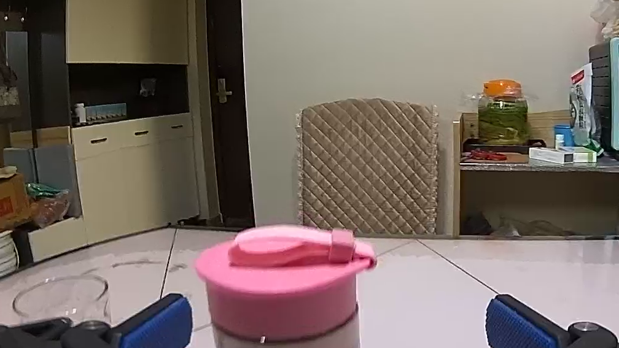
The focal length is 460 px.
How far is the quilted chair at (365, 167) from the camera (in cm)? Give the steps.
Physical size ≈ 42.6 cm
Edge pixels: (298, 167), (438, 167)
Size in pixels = 438 - 298 = 140 px
Depth = focal length * physical size / size in pixels = 460 * 42.6 / 140 = 140.0 cm
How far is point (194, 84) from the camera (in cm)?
322.3
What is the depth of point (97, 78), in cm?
260.7
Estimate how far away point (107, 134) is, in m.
2.440
